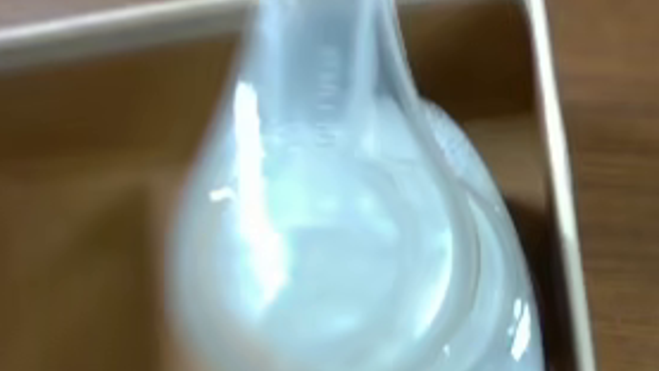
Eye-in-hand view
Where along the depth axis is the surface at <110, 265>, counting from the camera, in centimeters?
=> Maybe 27.7cm.
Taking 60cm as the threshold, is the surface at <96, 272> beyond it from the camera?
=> Nope.
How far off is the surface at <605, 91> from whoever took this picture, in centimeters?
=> Estimated at 24.4cm.
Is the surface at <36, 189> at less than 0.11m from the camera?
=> Nope.
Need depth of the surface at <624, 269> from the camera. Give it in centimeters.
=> Roughly 23.1cm.
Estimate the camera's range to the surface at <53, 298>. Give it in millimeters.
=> The camera is 276mm from the surface at <53, 298>.
